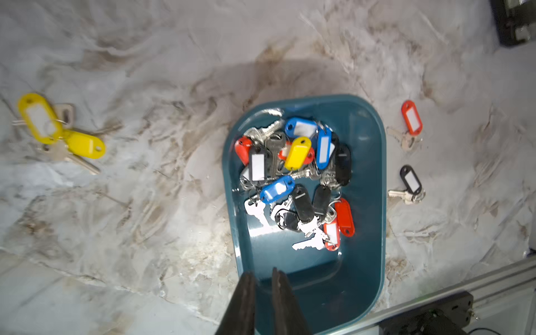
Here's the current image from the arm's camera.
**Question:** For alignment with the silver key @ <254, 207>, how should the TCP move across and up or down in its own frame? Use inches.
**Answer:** Shift 0.5in left and 2.2in down.

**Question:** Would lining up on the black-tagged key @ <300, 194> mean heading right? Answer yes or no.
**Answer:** Yes

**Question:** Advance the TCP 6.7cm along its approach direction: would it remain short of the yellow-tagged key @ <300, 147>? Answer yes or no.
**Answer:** Yes

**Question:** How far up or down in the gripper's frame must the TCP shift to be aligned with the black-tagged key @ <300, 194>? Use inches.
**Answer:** You'd move 1.8in down.

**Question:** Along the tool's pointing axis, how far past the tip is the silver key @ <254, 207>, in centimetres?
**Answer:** The silver key @ <254, 207>: 13.3cm.

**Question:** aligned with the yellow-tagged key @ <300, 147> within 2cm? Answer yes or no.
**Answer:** No

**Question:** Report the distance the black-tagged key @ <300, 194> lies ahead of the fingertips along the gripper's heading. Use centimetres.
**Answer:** Approx. 14.5cm.

